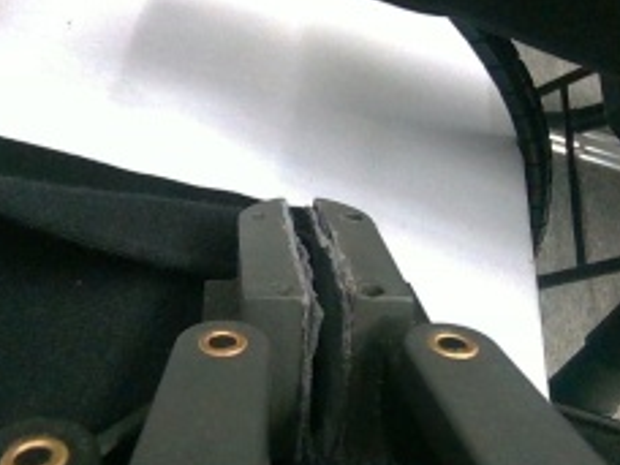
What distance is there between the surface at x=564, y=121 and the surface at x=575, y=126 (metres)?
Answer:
0.023 m
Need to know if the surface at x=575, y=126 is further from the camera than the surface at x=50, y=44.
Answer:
yep
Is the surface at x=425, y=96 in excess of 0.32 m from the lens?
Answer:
nope
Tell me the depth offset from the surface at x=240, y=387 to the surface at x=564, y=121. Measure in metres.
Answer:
1.201 m
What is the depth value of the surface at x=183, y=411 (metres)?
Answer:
0.060 m
